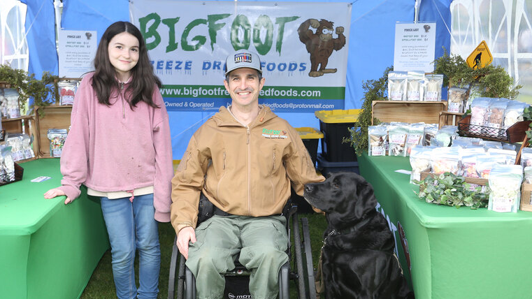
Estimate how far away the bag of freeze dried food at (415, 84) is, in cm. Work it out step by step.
Endpoints: (416, 71), (414, 101)
Actual size ≈ 22.3 cm
Size in pixels = √((416 - 414)² + (101 - 71)²) = 30 px
Focal length ≈ 490 px
Depth = focal length × actual size / size in pixels = 490 × 22.3 / 30 = 364.2 cm
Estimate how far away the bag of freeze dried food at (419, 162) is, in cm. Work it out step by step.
Endpoints: (419, 145), (416, 182)
Actual size ≈ 19.8 cm
Size in pixels = √((419 - 416)² + (182 - 145)²) = 37 px
Depth = focal length × actual size / size in pixels = 490 × 19.8 / 37 = 262.2 cm
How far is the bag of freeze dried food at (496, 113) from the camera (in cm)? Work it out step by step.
Endpoints: (500, 98), (492, 127)
Actual size ≈ 16.6 cm
Size in pixels = √((500 - 492)² + (127 - 98)²) = 30 px
Depth = focal length × actual size / size in pixels = 490 × 16.6 / 30 = 271.1 cm
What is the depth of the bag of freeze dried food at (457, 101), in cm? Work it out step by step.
Endpoints: (457, 87), (457, 112)
Actual size ≈ 18.3 cm
Size in pixels = 112 - 87 = 25 px
Depth = focal length × actual size / size in pixels = 490 × 18.3 / 25 = 358.7 cm
